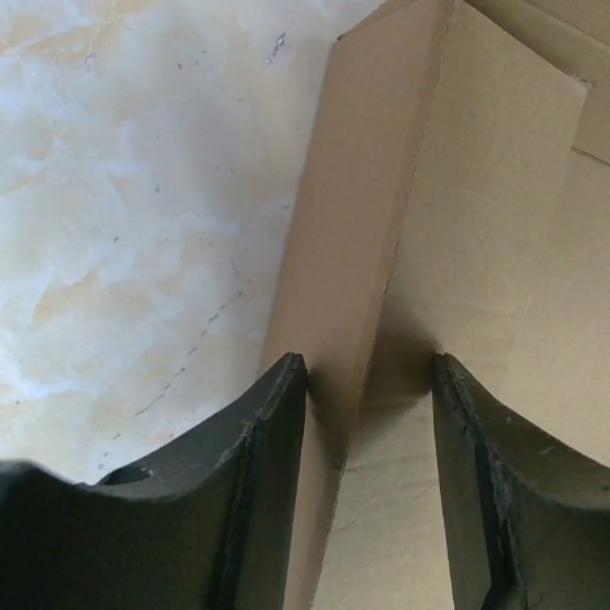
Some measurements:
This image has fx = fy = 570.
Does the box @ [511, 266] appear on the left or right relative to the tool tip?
Right.
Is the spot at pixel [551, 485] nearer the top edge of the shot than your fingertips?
No.
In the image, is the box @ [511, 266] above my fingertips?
Yes.
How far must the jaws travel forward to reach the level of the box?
~2.6 cm.
